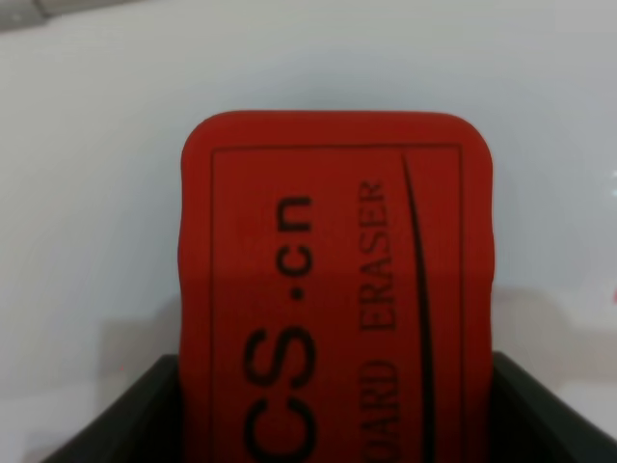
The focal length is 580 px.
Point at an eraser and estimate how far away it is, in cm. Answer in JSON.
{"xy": [338, 279], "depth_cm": 9.2}
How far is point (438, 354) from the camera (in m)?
0.094
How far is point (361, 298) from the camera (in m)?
0.093
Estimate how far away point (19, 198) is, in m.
0.125
